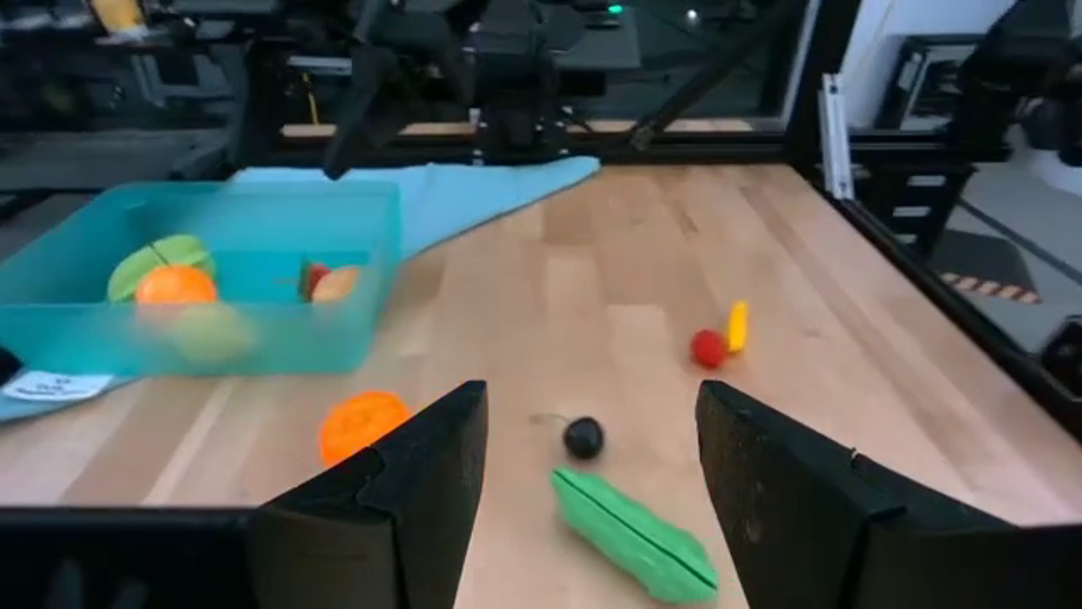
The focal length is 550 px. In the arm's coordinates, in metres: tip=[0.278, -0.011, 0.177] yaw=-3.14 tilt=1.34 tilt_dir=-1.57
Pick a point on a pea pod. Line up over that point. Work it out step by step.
Pea pod: pixel (634, 530)
Spot straight below the gripper: below the picture
Gap right in the picture ≈ 0.033 m
Gap up in the picture ≈ 0.077 m
Picture right, in the arm's axes = (cos(yaw), sin(yaw)) = (cos(-3.14), sin(-3.14)) = (-1.000, -0.002)
Picture up, in the arm's axes = (-sin(yaw), cos(yaw)) = (0.002, -1.000)
Move = gap right × picture right + gap up × picture up = 0.033 × (-1.000, -0.002) + 0.077 × (0.002, -1.000) = (-0.033, -0.077) m
Target = tip + move = (0.278, -0.011) + (-0.033, -0.077) = (0.245, -0.088) m
Distance to move = √((-0.033)² + (-0.077)²) = 0.084 m
Lined up to begin with (within 0.02 m)? 0.084 ≥ 0.02, so no
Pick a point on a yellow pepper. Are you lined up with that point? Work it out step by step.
Yellow pepper: pixel (737, 323)
Spot straight below the gripper: below the picture
Gap right in the picture ≈ 0.135 m
Gap up in the picture ≈ 0.257 m
Picture right, in the arm's axes = (cos(yaw), sin(yaw)) = (cos(-3.14), sin(-3.14)) = (-1.000, -0.002)
Picture up, in the arm's axes = (-sin(yaw), cos(yaw)) = (0.002, -1.000)
Move = gap right × picture right + gap up × picture up = 0.135 × (-1.000, -0.002) + 0.257 × (0.002, -1.000) = (-0.134, -0.257) m
Target = tip + move = (0.278, -0.011) + (-0.134, -0.257) = (0.144, -0.268) m
Distance to move = √((-0.134)² + (-0.257)²) = 0.290 m
Lined up (within 0.02 m)? 0.290 ≥ 0.02, so no
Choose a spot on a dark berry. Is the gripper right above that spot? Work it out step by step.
Dark berry: pixel (585, 438)
Spot straight below the gripper: below the picture
Gap right in the picture ≈ 0.014 m
Gap up in the picture ≈ 0.141 m
Picture right, in the arm's axes = (cos(yaw), sin(yaw)) = (cos(-3.14), sin(-3.14)) = (-1.000, -0.002)
Picture up, in the arm's axes = (-sin(yaw), cos(yaw)) = (0.002, -1.000)
Move = gap right × picture right + gap up × picture up = 0.014 × (-1.000, -0.002) + 0.141 × (0.002, -1.000) = (-0.014, -0.141) m
Target = tip + move = (0.278, -0.011) + (-0.014, -0.141) = (0.264, -0.152) m
Distance to move = √((-0.014)² + (-0.141)²) = 0.142 m
Lined up (within 0.02 m)? 0.142 ≥ 0.02, so no
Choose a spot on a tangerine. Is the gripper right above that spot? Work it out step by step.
Tangerine: pixel (362, 423)
Spot straight below the gripper: below the picture
Gap right in the picture ≈ -0.109 m
Gap up in the picture ≈ 0.132 m
Picture right, in the arm's axes = (cos(yaw), sin(yaw)) = (cos(-3.14), sin(-3.14)) = (-1.000, -0.002)
Picture up, in the arm's axes = (-sin(yaw), cos(yaw)) = (0.002, -1.000)
Move = gap right × picture right + gap up × picture up = -0.109 × (-1.000, -0.002) + 0.132 × (0.002, -1.000) = (0.109, -0.132) m
Target = tip + move = (0.278, -0.011) + (0.109, -0.132) = (0.387, -0.143) m
Distance to move = √(0.109² + (-0.132)²) = 0.171 m
Lined up (within 0.02 m)? 0.171 ≥ 0.02, so no
